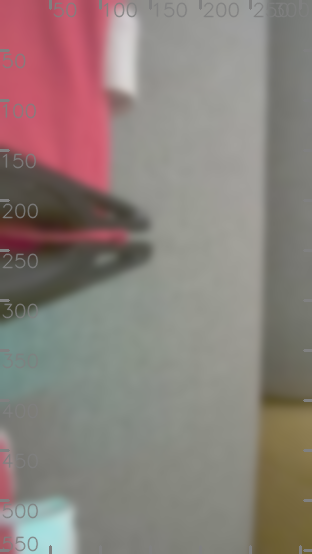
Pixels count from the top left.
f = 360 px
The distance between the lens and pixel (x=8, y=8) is 0.117 meters.
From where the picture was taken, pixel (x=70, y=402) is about 0.150 meters away.
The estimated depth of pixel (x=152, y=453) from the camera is 0.178 meters.
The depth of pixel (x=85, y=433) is 0.155 meters.
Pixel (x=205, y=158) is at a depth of 0.197 meters.
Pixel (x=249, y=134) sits 0.232 meters from the camera.
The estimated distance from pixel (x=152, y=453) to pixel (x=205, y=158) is 0.152 meters.
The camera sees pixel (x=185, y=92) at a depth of 0.185 meters.
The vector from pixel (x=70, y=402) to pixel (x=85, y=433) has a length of 0.016 meters.
